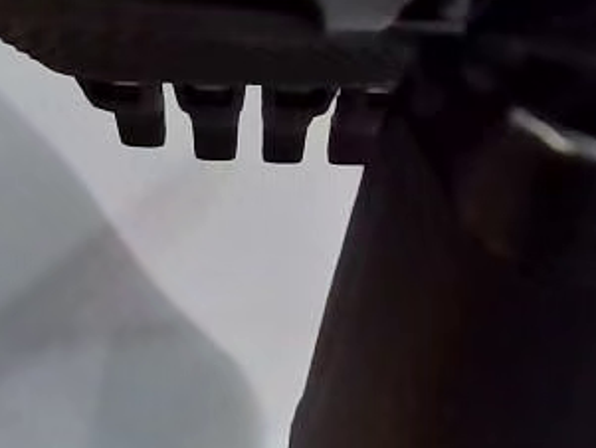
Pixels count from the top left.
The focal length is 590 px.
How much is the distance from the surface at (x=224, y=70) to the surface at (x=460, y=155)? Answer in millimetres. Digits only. 29
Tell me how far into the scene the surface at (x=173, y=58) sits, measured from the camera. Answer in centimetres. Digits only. 6.0
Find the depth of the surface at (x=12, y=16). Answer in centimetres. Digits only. 6.1
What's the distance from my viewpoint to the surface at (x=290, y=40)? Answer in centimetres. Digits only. 5.3
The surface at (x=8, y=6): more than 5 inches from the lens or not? no
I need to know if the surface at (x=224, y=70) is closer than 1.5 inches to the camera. no
